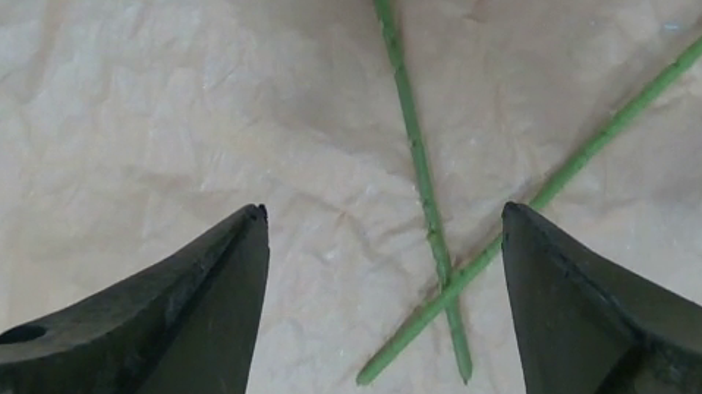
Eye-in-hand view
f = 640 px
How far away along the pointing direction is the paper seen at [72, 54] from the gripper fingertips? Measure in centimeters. 8.6cm.
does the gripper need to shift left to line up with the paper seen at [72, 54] Yes.
